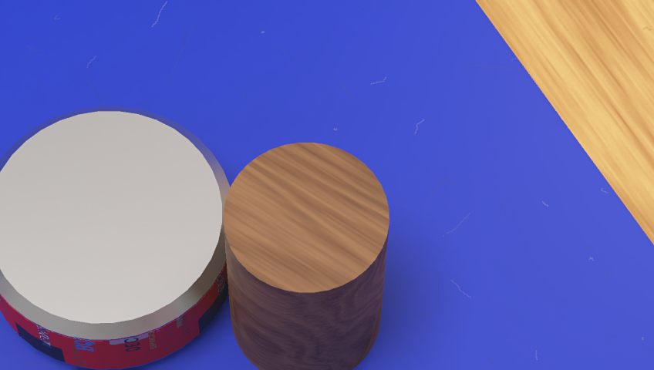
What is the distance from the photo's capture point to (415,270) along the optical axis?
73.9 cm

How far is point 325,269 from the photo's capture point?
65.4cm

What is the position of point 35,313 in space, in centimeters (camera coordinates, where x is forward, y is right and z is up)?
(69.5, -9.4, -4.1)

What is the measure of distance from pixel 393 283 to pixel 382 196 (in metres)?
0.078

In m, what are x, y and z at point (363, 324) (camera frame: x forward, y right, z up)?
(0.695, 0.012, -0.045)

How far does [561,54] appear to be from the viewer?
2.548ft

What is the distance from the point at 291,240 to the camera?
0.658 metres

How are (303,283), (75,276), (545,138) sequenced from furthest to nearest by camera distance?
(545,138) > (75,276) > (303,283)

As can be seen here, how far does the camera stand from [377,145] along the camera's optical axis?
76.0 centimetres

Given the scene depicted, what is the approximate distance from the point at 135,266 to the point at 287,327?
5.8cm

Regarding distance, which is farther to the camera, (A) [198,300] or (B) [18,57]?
(B) [18,57]

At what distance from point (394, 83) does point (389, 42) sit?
17mm

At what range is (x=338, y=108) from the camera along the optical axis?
766mm

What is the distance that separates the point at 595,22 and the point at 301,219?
17.5 cm

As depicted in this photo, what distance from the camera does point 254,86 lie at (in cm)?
77.0

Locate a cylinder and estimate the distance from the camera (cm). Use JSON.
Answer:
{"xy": [305, 258], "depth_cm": 65.5}

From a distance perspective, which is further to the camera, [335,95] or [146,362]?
[335,95]

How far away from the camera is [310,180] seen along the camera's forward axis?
0.667 metres
